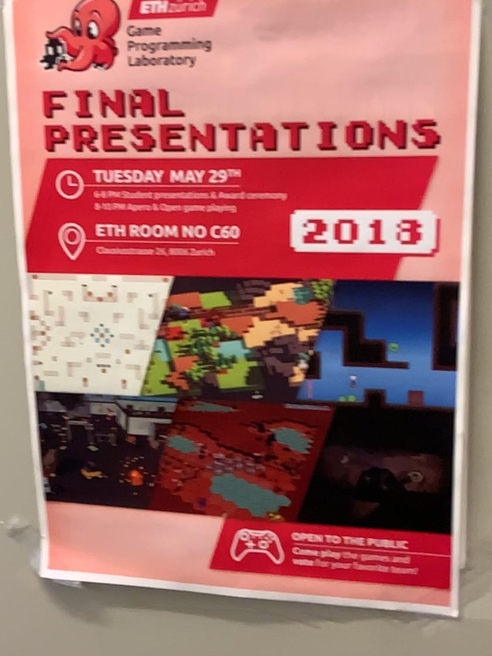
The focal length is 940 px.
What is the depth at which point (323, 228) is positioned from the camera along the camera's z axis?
0.59 metres

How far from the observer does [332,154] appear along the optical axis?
0.58 m

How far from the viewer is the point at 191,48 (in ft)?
1.91

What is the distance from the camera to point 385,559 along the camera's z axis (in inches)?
24.7

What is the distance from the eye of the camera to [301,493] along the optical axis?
63 cm

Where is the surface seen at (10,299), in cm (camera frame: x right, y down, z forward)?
(-16, -2, 65)

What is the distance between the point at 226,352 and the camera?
617mm

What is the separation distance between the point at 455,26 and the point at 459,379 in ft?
0.70

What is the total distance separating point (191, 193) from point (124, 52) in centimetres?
10

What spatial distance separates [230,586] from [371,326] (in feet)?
0.70

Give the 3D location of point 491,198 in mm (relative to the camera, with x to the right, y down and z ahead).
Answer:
(148, -78, 566)

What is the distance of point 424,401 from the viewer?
596 mm

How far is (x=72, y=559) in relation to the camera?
683mm

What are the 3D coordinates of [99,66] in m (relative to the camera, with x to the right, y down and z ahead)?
(-0.09, -0.17, 0.60)

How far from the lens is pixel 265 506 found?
2.09ft
